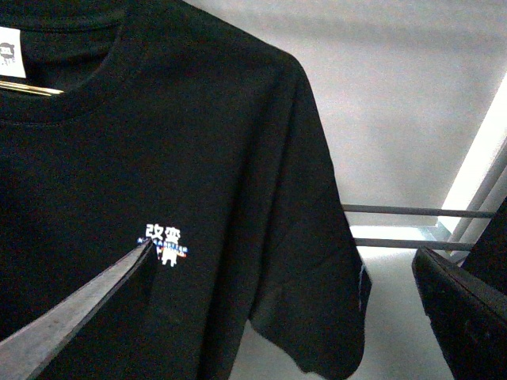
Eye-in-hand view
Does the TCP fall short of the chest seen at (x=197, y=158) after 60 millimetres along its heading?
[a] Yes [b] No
[a]

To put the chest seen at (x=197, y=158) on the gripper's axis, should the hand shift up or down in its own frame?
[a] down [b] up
[a]

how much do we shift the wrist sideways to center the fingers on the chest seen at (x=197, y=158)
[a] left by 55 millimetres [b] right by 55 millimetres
[a]

